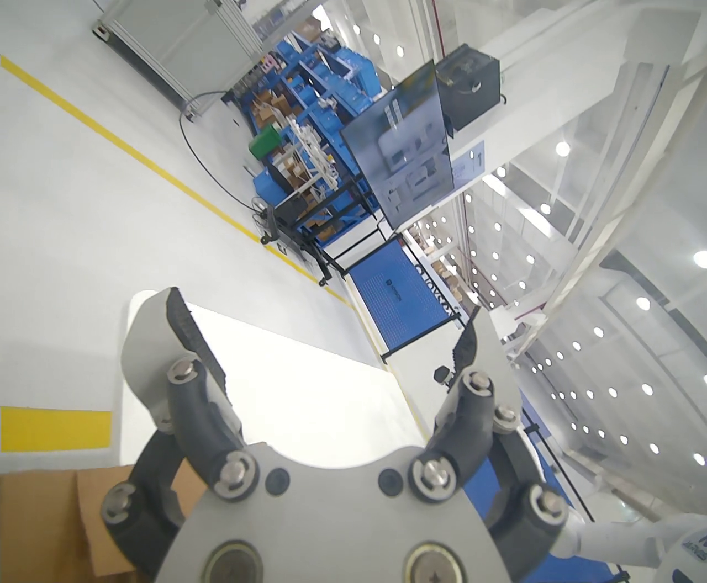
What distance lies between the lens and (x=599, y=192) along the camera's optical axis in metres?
3.536

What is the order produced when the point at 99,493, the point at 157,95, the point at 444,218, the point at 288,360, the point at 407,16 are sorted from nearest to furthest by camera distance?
the point at 99,493
the point at 288,360
the point at 157,95
the point at 407,16
the point at 444,218

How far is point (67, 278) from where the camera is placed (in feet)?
2.572

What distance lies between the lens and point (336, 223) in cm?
346.1

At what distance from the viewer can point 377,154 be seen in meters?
2.147

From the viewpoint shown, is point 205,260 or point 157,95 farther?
point 157,95

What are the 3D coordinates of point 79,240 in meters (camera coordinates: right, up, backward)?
(-0.919, 0.198, -0.884)

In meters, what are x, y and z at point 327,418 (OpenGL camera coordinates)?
(-0.018, -0.222, -0.475)

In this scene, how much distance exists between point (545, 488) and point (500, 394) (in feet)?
0.086

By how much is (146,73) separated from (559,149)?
534.1 centimetres

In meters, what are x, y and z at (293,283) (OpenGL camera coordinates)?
(-0.408, 0.117, -2.438)

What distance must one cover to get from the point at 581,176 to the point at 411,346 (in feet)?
11.789

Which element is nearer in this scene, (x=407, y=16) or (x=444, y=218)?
(x=407, y=16)

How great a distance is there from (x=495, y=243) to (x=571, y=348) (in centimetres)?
276.9

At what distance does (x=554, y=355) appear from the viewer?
5966 mm

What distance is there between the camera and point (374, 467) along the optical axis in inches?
2.34

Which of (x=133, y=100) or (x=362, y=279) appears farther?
(x=362, y=279)

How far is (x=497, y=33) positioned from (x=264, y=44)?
3353 mm

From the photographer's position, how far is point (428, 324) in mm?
3559

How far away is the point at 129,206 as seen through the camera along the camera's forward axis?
119.3 centimetres

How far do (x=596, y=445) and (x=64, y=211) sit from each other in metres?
8.684

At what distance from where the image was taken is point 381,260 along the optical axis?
422.0 cm

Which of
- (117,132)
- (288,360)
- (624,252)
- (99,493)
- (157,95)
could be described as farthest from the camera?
(624,252)
